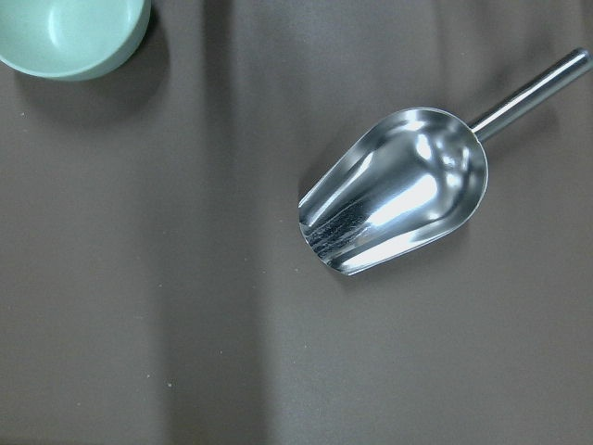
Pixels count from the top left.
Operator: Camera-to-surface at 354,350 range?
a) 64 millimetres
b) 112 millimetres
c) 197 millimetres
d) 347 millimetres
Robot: d) 347 millimetres
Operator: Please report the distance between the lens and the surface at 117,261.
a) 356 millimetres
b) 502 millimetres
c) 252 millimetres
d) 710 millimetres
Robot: a) 356 millimetres
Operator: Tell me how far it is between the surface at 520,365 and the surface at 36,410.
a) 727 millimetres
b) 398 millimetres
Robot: b) 398 millimetres
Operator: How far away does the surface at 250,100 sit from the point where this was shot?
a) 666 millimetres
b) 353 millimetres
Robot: b) 353 millimetres
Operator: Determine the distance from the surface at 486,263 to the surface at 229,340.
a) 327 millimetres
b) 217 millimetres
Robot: b) 217 millimetres
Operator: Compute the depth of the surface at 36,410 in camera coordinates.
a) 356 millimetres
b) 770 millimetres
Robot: a) 356 millimetres
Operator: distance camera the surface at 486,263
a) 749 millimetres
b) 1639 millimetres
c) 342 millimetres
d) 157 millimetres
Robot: c) 342 millimetres
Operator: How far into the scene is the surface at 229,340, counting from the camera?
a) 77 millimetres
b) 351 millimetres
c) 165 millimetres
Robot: b) 351 millimetres
